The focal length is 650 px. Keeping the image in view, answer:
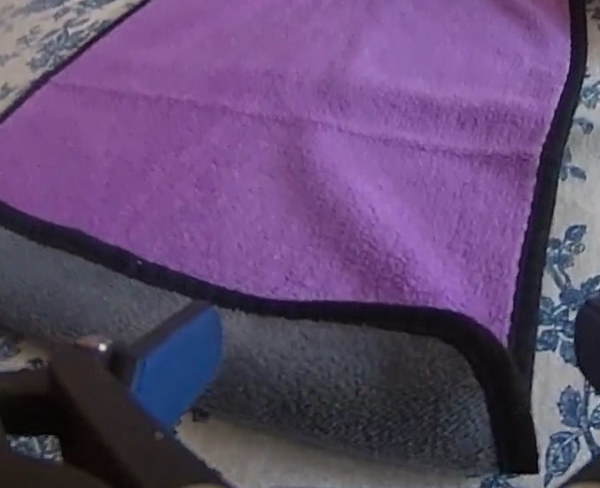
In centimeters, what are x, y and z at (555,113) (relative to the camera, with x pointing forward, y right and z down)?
(27.6, 11.4, -5.8)

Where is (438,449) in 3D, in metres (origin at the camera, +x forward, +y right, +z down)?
(0.166, 0.035, 0.055)

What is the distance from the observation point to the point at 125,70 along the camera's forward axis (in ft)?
1.171

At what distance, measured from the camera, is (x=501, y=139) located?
272mm

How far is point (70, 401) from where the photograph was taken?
82mm

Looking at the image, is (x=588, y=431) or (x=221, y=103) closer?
(x=588, y=431)

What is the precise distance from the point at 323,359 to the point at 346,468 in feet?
0.112

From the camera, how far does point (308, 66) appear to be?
0.331 metres

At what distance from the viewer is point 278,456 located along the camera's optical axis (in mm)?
194

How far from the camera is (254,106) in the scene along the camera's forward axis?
0.314 meters

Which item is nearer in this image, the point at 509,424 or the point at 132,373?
the point at 132,373

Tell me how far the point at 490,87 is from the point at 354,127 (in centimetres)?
7.2

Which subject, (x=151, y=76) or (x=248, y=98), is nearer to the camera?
(x=248, y=98)

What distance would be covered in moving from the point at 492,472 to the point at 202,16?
325 mm

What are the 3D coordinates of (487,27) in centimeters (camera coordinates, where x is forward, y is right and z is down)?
(34.1, 10.4, -12.0)

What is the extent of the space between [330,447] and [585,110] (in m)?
0.206

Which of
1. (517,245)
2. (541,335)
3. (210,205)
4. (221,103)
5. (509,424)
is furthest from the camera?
(221,103)

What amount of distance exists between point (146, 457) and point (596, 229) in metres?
0.215

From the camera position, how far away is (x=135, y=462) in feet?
0.225

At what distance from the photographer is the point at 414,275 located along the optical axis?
22.5 cm

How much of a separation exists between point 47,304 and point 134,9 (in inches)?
10.19

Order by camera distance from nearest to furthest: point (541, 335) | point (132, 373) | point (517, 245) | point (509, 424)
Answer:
1. point (132, 373)
2. point (509, 424)
3. point (541, 335)
4. point (517, 245)

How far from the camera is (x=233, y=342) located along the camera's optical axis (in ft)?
0.674
